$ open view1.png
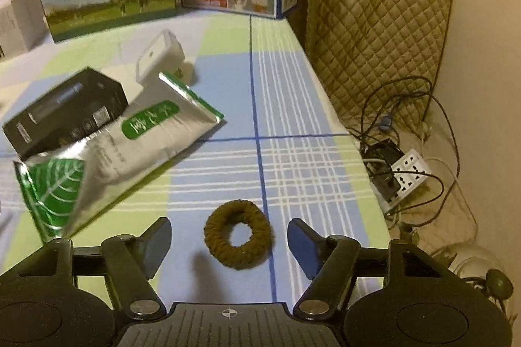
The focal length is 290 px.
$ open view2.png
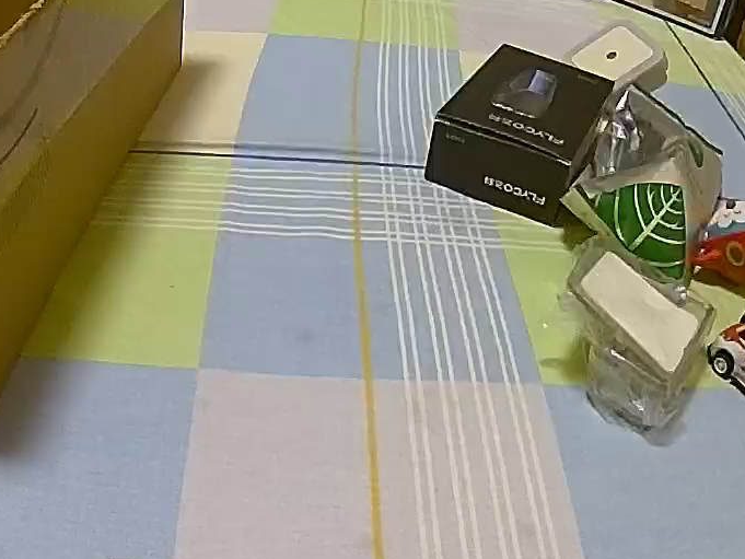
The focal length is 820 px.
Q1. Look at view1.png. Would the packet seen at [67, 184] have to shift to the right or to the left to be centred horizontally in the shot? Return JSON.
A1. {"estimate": "right"}

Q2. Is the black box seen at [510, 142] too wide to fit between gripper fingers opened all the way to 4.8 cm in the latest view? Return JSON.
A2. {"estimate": true}

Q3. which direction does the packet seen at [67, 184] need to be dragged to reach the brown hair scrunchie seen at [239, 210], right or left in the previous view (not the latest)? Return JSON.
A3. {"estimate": "right"}

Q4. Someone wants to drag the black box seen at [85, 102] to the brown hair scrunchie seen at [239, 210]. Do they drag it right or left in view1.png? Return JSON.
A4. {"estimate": "right"}

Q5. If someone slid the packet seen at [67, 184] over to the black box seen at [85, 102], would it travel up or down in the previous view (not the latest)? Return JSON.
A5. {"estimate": "up"}

